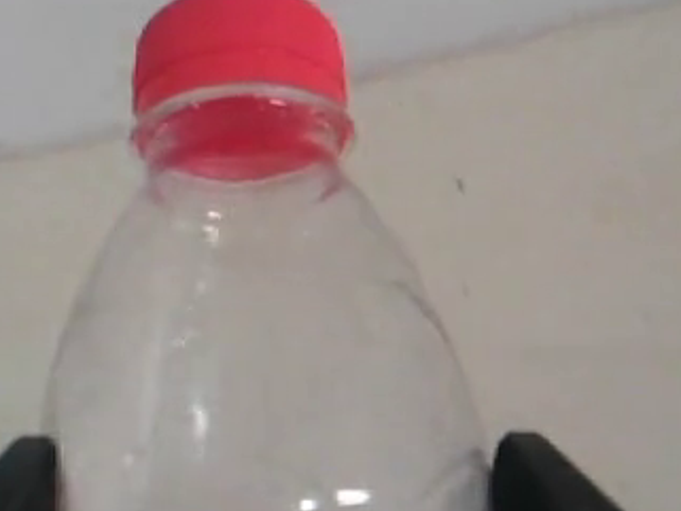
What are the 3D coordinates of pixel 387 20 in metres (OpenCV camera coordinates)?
(0.012, -0.061, 0.270)

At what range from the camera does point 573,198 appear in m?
0.242

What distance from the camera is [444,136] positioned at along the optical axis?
0.266m

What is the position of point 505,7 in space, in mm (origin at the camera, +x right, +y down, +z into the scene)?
(41, -62, 264)

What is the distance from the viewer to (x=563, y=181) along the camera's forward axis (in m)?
0.245

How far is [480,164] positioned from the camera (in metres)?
0.257

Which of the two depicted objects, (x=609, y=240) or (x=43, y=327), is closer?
(x=609, y=240)

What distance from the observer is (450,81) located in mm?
272

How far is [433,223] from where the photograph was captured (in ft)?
0.840

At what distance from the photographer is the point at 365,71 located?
11.27 inches

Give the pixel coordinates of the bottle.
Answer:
(274, 469)

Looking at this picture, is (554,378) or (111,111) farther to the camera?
(111,111)

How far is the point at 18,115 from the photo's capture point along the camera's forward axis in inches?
12.74

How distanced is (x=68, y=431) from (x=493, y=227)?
156 millimetres

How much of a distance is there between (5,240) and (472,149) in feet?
0.507

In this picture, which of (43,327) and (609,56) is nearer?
(609,56)

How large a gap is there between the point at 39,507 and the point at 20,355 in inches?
8.41

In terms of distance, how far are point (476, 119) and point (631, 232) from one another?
5.1 centimetres
